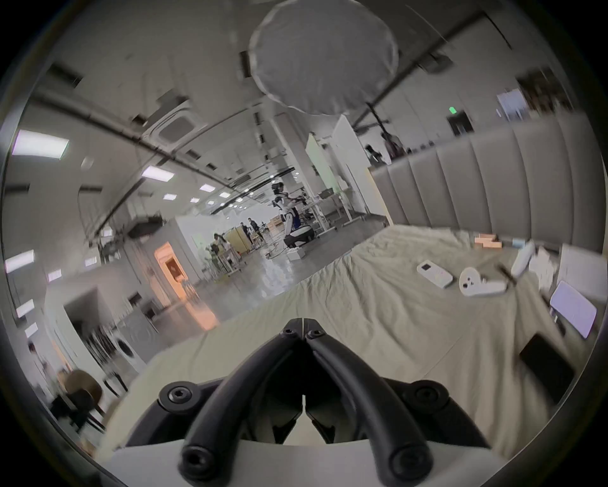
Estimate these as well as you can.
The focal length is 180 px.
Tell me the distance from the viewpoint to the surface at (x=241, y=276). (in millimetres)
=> The camera is 4386 millimetres from the surface at (x=241, y=276).
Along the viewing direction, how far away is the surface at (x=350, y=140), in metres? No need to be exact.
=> The depth is 2.26 metres.
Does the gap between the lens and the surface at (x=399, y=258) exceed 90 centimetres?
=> no
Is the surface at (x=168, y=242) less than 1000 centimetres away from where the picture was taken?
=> yes
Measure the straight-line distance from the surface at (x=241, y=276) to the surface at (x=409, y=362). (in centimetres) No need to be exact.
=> I'd say 455 centimetres.
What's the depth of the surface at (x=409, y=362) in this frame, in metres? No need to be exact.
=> About 0.26 metres.
